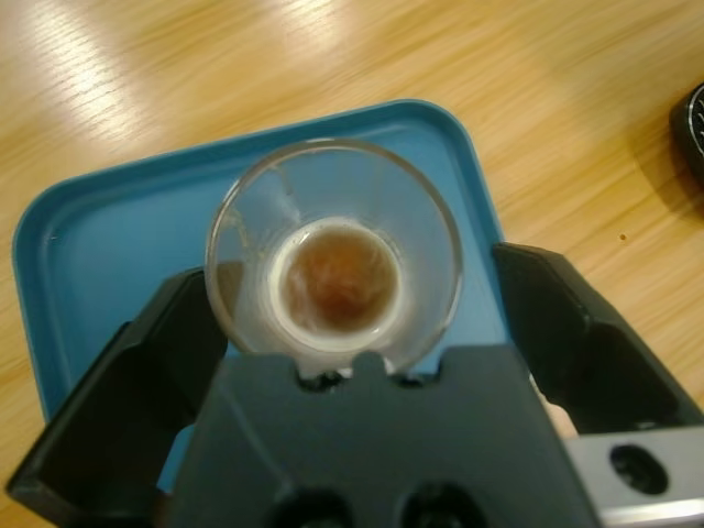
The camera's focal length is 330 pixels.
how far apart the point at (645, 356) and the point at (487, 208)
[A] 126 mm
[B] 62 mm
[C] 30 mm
[A] 126 mm
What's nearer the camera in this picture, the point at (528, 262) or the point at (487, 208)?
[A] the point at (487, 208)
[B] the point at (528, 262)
[B] the point at (528, 262)
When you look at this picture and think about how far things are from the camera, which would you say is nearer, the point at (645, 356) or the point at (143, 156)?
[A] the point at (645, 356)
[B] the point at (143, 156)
[A] the point at (645, 356)
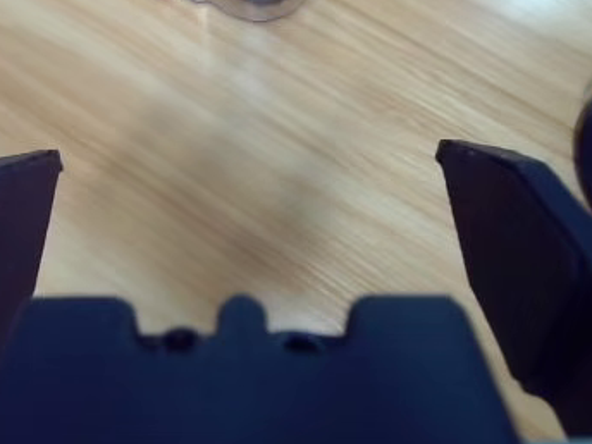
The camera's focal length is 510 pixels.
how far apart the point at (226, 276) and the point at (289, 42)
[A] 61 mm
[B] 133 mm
[B] 133 mm
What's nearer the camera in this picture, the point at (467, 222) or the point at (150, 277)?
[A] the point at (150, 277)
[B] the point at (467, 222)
[B] the point at (467, 222)
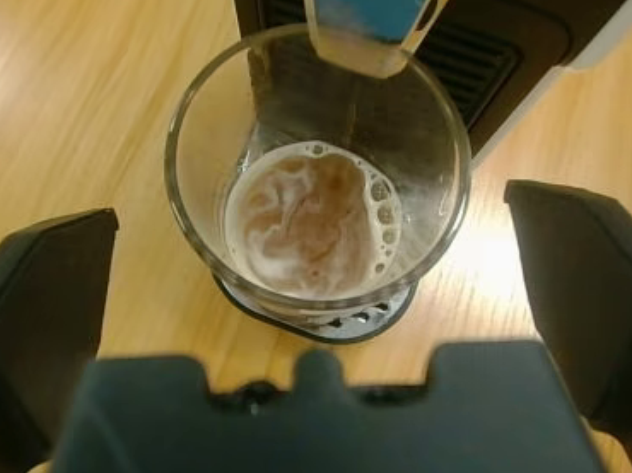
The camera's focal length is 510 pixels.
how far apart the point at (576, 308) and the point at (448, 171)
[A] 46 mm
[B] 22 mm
[A] 46 mm
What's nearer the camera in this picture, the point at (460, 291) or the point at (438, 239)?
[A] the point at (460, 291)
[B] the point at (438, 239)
[B] the point at (438, 239)
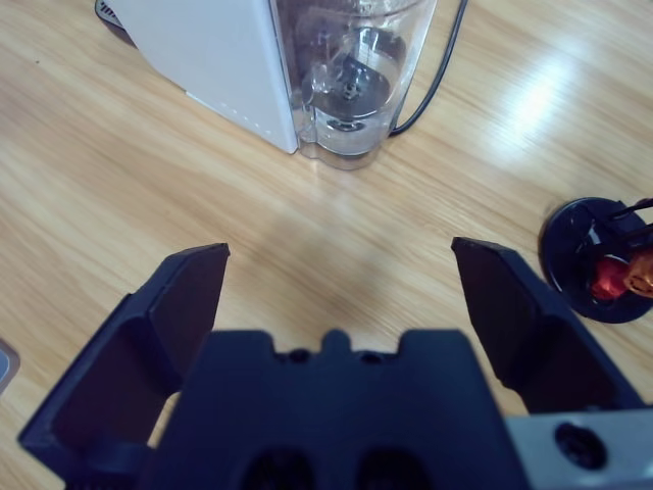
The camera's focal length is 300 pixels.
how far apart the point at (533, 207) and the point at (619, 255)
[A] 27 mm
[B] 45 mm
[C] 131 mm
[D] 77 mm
[D] 77 mm
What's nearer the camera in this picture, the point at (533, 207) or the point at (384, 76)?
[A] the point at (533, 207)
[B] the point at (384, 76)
[B] the point at (384, 76)
